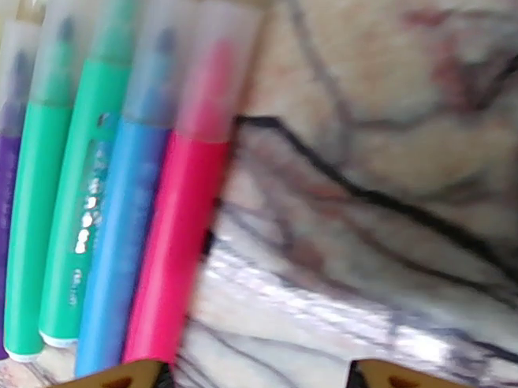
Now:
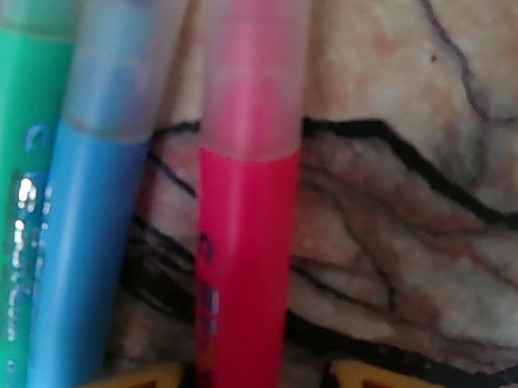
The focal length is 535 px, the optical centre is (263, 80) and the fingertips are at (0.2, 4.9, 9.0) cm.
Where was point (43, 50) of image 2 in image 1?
[113, 71]
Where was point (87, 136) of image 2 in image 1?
[134, 123]
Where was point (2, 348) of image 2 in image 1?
[74, 259]
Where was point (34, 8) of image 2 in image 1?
[109, 48]
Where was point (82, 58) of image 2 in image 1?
[133, 78]
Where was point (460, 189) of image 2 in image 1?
[331, 168]
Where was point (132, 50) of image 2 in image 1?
[159, 77]
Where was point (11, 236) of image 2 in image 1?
[87, 181]
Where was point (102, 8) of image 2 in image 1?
[143, 51]
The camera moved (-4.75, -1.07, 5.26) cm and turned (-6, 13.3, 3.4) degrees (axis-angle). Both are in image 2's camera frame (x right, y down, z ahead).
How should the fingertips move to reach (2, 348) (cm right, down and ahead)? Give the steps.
Same point in image 1: (74, 259)
Lens distortion: too large to triangulate
Depth by eye ≈ 8.1 cm
Right of the camera ≈ -4.9 cm
Down from the camera ≈ 5.1 cm
From the fingertips = (right, down, depth) - fingertips = (-4.9, 5.1, 8.1) - (0.2, 4.9, 9.0) = (-5.1, 0.2, -0.9) cm
Is that point where the fingertips would close? no
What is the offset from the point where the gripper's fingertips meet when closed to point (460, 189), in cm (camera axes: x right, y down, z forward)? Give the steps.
Same point in image 1: (331, 168)
Lens distortion: small
With the camera's turn undone = (331, 168) rotated by (6, -13.3, -3.4) degrees = (210, 110)
Shift in x = 210 - 460 = -250 px
Pixels from centre = 210 - 263 = -53 px
Depth = (focal length · move right - pixels from centre · move ahead) / shift = (535 · (-4.75) - (-53) · 5.26) / (-250) = (-2541.25 - (-278.78)) / (-250) = -2262.47 / (-250) = 9.0 cm
Right of the camera ≈ 3.6 cm
Down from the camera ≈ 2.0 cm
From the fingertips = (right, down, depth) - fingertips = (3.6, 2.0, 9.0) - (0.2, 4.9, 9.0) = (3.4, -2.9, 0.0) cm
Is that point where the fingertips would close? no
